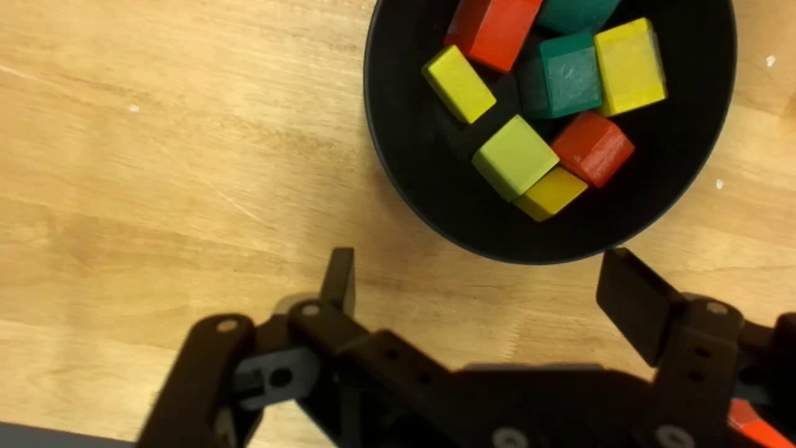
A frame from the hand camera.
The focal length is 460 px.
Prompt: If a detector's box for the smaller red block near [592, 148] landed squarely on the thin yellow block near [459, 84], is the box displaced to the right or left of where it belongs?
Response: left

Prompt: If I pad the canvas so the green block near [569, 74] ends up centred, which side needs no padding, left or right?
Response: left

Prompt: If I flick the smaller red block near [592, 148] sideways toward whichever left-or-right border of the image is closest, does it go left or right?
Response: right

